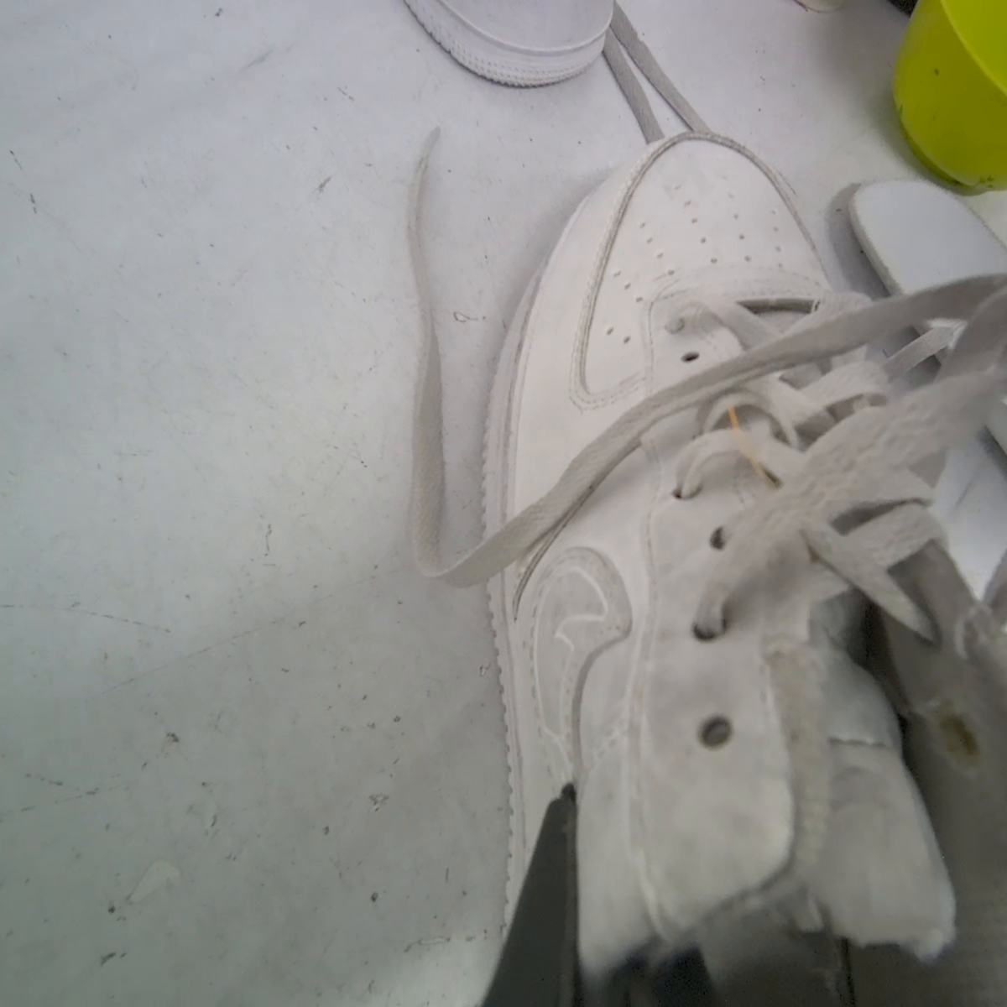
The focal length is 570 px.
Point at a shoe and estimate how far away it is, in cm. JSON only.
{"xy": [527, 44], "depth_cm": 20.6}
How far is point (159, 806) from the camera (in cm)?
12.8
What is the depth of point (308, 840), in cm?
13.5
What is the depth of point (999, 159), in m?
0.26
